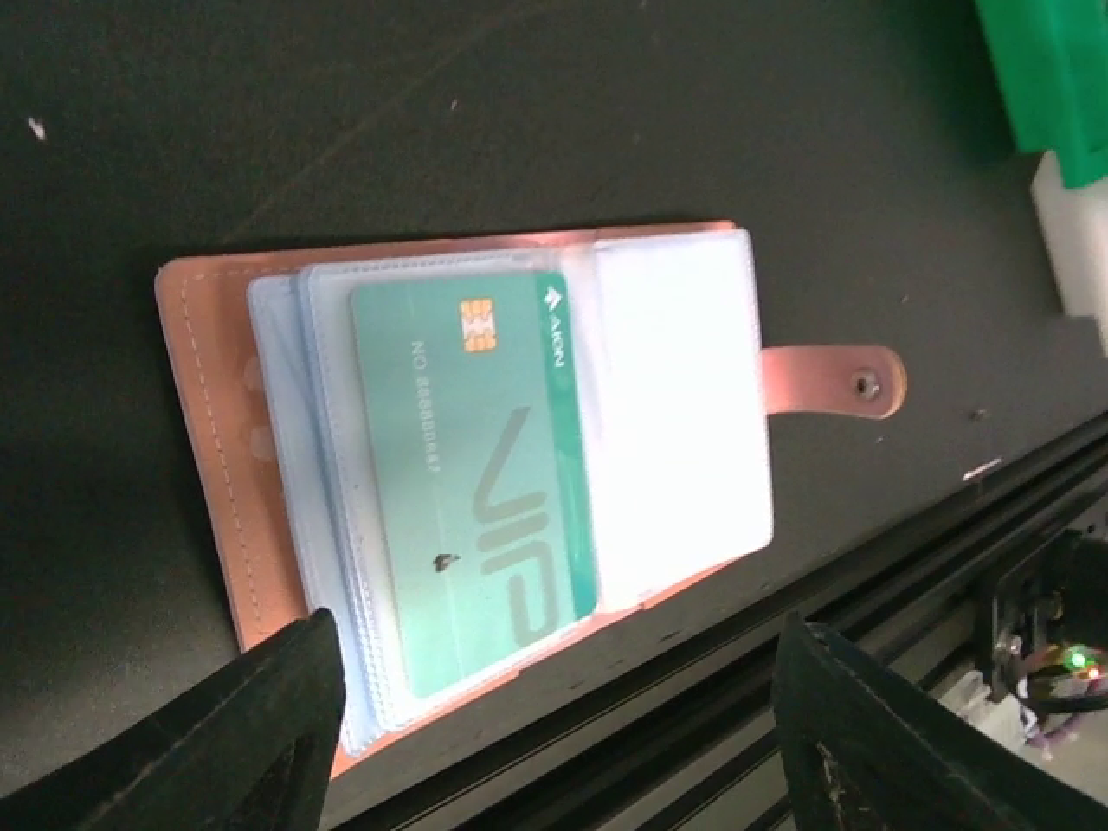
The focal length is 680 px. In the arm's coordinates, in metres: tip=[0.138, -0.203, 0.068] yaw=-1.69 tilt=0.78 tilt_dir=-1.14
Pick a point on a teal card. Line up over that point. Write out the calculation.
Teal card: pixel (476, 485)
Where the gripper would land: (399, 572)
Offset right in the image ≈ 0.017 m
Offset up in the image ≈ 0.015 m
Image right, in the arm's axes = (cos(yaw), sin(yaw)) = (cos(-1.69), sin(-1.69)) = (-0.119, -0.993)
Image up, in the arm's axes = (-sin(yaw), cos(yaw)) = (0.993, -0.119)
Move = offset right × image right + offset up × image up = 0.017 × (-0.119, -0.993) + 0.015 × (0.993, -0.119) = (0.013, -0.019) m
Goal = tip + move = (0.138, -0.203) + (0.013, -0.019) = (0.151, -0.222) m
Length of the move = √(0.013² + (-0.019)²) = 0.023 m
Lined up before moving (within 0.02 m)? 0.023 ≥ 0.02, so no
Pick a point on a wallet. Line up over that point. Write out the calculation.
Wallet: pixel (199, 433)
Where the gripper would land: (399, 572)
Offset right in the image ≈ -0.034 m
Offset up in the image ≈ 0.028 m
Image right, in the arm's axes = (cos(yaw), sin(yaw)) = (cos(-1.69), sin(-1.69)) = (-0.119, -0.993)
Image up, in the arm's axes = (-sin(yaw), cos(yaw)) = (0.993, -0.119)
Move = offset right × image right + offset up × image up = -0.034 × (-0.119, -0.993) + 0.028 × (0.993, -0.119) = (0.032, 0.030) m
Goal = tip + move = (0.138, -0.203) + (0.032, 0.030) = (0.170, -0.173) m
Length of the move = √(0.032² + 0.030²) = 0.044 m
Lined up before moving (within 0.02 m)? 0.044 ≥ 0.02, so no
